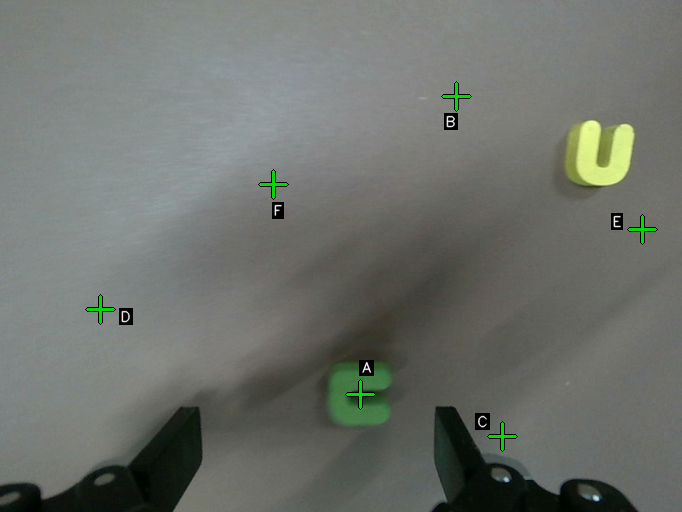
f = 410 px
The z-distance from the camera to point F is 6.0 inches.
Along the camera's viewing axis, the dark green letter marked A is 6.5 inches out.
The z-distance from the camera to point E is 6.8 inches.
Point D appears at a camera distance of 5.9 inches.
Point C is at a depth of 7.0 inches.
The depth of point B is 6.1 inches.
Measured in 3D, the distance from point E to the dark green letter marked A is 5.4 inches.
